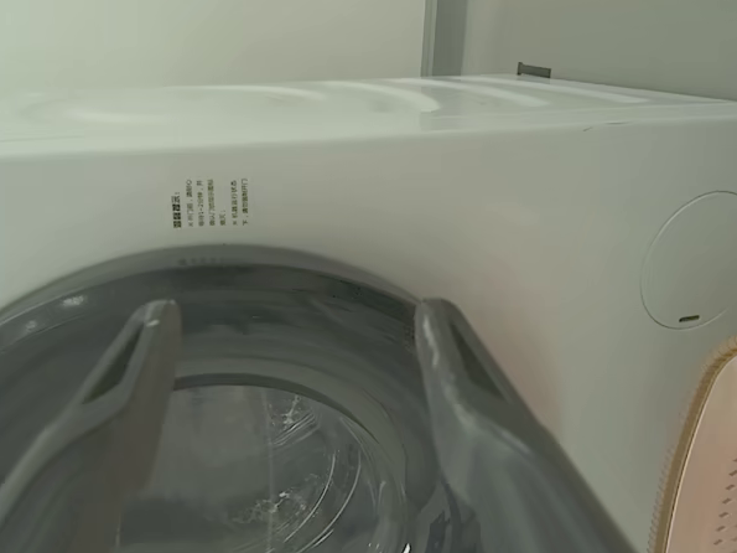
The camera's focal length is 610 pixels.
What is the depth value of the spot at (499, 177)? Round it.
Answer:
0.41m.
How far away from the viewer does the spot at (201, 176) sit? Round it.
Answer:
0.36m.
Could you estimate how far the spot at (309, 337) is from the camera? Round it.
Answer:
0.39m.
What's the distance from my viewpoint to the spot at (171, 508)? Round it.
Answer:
0.49m.
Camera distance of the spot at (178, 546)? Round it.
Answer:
0.51m.
